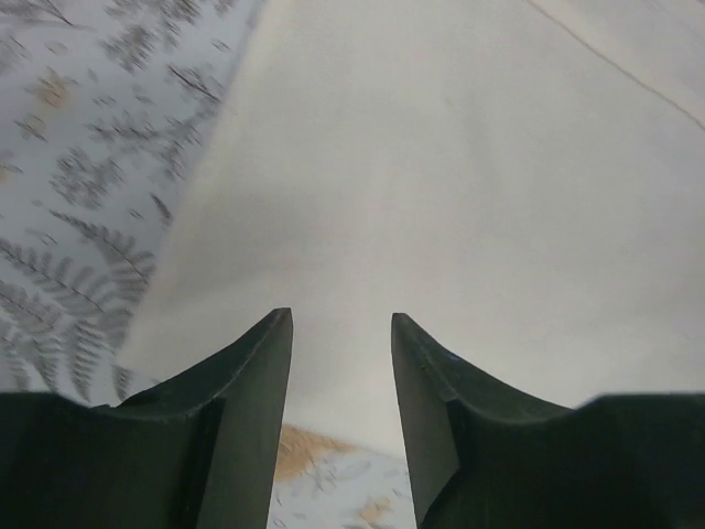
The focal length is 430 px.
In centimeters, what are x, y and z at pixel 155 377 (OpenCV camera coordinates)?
(-9.4, 5.5, 21.5)

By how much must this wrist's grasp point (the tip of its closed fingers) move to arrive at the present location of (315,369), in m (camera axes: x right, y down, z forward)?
(-0.013, 0.034, 0.075)

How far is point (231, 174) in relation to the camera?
18.4cm

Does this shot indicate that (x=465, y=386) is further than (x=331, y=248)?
No

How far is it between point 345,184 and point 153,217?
0.278 ft

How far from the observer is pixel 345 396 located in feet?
0.762

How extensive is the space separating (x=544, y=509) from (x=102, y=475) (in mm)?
44

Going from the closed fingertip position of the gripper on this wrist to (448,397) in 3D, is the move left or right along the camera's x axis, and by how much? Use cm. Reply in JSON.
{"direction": "right", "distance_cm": 2.0}

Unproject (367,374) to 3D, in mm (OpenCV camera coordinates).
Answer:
(12, 56, 229)

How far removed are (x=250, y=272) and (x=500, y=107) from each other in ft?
0.437

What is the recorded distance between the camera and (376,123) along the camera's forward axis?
18.3 cm

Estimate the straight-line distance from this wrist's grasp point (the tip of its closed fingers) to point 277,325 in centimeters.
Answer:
3.1

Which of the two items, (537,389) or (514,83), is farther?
(537,389)

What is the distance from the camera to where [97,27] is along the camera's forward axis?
16.0 cm

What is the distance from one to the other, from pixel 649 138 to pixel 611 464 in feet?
0.716

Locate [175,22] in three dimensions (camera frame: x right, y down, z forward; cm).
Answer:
(-6.4, -9.3, 16.2)

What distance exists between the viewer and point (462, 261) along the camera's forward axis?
0.211 metres

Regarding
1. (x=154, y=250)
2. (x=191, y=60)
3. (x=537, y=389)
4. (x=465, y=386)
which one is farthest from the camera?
(x=537, y=389)

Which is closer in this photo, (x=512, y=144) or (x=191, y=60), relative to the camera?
(x=191, y=60)

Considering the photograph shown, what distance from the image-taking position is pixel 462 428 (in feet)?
0.198

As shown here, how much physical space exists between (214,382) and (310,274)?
0.122 metres

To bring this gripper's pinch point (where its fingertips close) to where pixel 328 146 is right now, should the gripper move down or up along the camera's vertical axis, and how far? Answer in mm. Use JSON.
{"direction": "up", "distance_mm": 70}

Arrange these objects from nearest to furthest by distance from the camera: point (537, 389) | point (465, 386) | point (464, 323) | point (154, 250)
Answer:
point (465, 386) < point (154, 250) < point (464, 323) < point (537, 389)

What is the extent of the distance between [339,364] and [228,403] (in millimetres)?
156

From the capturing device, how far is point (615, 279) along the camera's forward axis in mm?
224

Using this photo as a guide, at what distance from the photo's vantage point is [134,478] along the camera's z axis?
4.7cm

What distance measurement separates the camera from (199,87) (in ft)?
0.561
